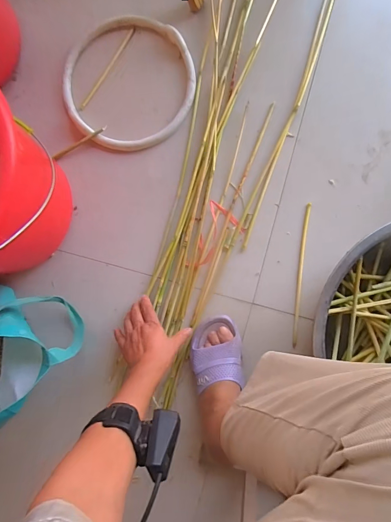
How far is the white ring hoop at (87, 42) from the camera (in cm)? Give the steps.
Edges: (129, 15), (129, 152)
Physical size ≈ 26.5 cm
Apparent size = 152 - 15 = 137 px
Focal length ≈ 330 px
Depth = focal length × physical size / apparent size = 330 × 26.5 / 137 = 63.8 cm
